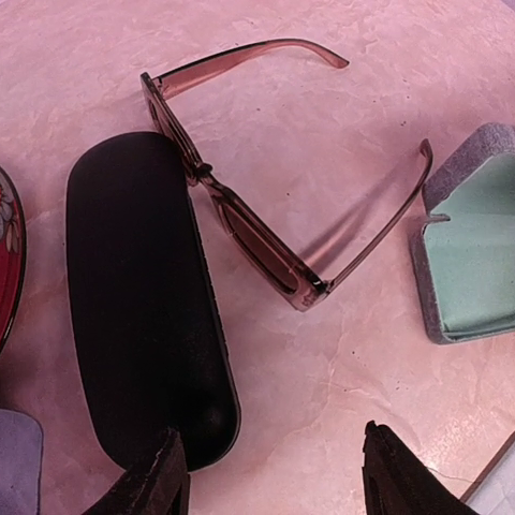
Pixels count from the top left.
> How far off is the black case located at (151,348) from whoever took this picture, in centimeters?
13.9 cm
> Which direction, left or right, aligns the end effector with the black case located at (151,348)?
left
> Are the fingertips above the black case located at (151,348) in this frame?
no
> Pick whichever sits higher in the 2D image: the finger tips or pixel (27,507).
the finger tips
